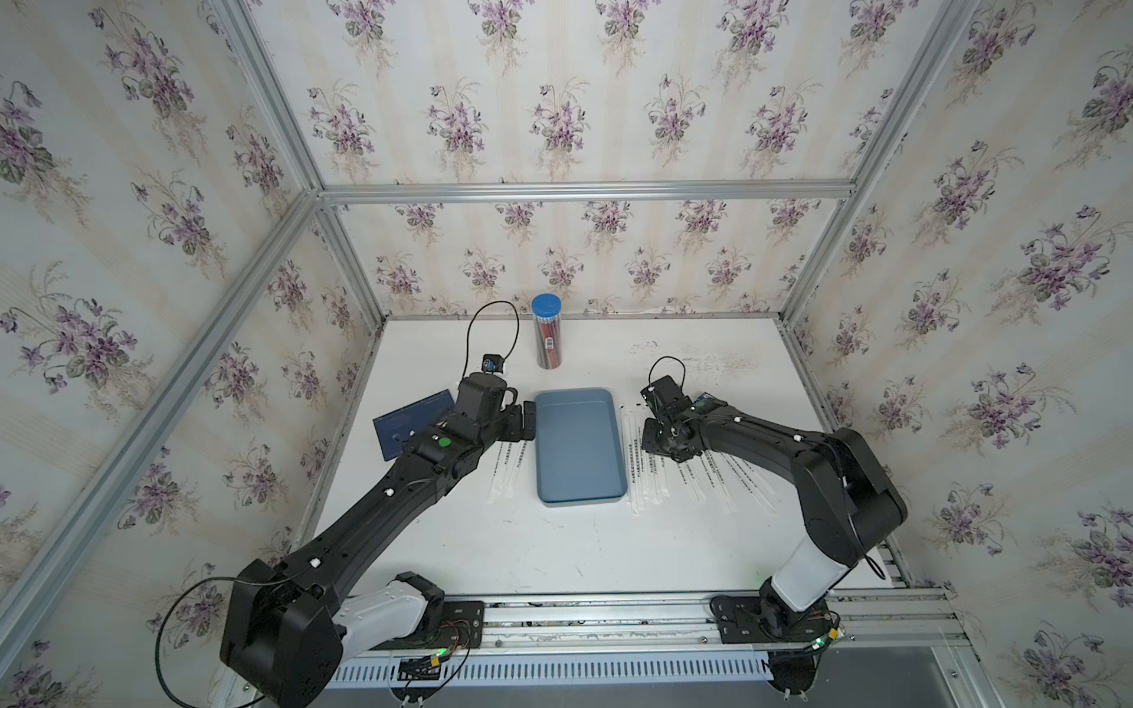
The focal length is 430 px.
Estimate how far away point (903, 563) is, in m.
0.863
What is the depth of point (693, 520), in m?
0.882
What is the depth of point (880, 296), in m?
0.946
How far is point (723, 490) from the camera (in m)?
0.904
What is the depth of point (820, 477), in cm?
47.1
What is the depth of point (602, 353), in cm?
115.4
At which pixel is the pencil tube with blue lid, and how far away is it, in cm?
(547, 308), 97.8 cm
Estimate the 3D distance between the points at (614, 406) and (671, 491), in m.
0.227
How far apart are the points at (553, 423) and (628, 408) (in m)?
0.183
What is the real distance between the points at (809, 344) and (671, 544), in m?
0.709
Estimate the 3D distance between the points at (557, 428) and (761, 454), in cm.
51.8
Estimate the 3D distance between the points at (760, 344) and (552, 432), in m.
0.631
